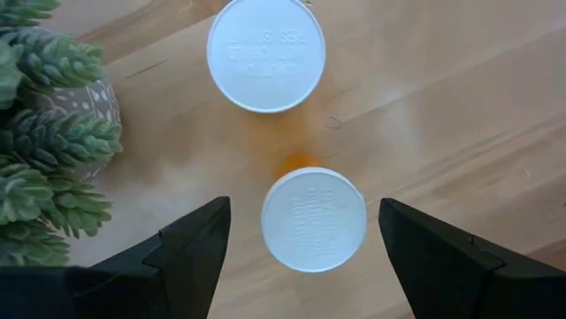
Operator: How far is the small green plant at column 44, row 133 from where the fingertips are? [meters] Tell me briefly.
Robot: 0.095 meters from the fingertips.
